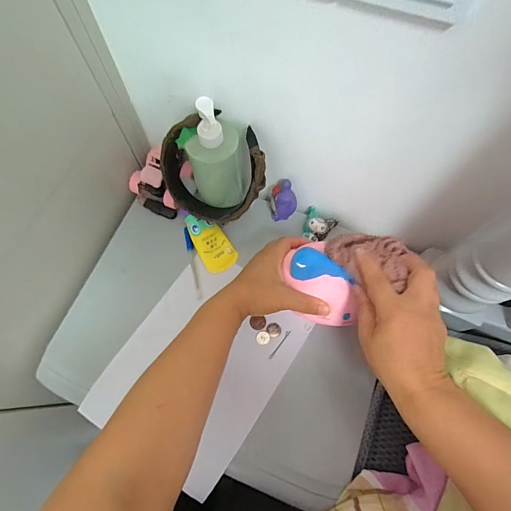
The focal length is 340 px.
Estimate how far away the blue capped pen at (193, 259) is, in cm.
51.0
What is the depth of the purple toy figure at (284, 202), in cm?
51.2
